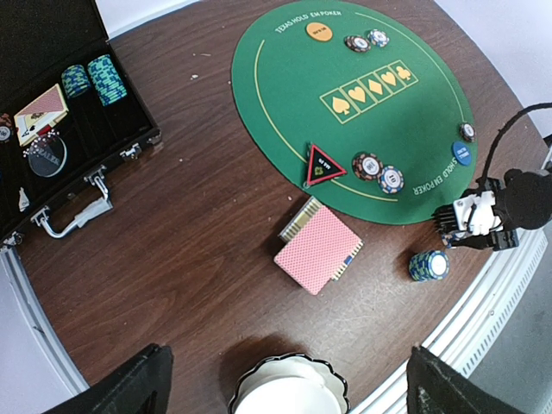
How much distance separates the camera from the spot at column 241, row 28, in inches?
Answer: 17.0
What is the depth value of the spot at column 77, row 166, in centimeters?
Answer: 31.9
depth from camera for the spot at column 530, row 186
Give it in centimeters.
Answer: 21.6
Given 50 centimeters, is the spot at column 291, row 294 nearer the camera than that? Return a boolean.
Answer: True
